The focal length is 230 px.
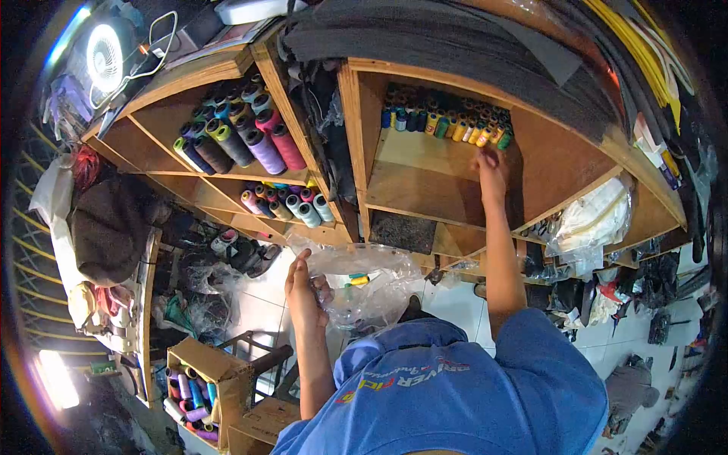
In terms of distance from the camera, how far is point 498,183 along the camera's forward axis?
38.5cm

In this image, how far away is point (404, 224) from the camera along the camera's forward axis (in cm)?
73.6

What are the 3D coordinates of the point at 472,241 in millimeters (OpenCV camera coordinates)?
(337, 27, 712)

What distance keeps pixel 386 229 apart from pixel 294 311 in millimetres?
463

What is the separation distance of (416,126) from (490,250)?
313mm

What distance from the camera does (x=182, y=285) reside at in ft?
3.598

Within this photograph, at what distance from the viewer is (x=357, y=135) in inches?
11.91

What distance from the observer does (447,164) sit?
0.475 metres

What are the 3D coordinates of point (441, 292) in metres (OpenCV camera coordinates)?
(0.421, 0.347, 1.289)

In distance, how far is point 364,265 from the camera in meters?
0.458

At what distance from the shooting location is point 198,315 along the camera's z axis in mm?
1099

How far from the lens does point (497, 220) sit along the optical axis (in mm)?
378

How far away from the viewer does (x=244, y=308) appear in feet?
4.451

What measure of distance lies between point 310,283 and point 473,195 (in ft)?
1.191

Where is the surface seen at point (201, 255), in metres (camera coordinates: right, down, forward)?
(-1.049, 0.140, 1.181)

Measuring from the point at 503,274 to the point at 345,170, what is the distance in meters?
0.337

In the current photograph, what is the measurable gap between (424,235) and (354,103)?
0.538 meters

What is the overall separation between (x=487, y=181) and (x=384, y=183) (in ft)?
0.682
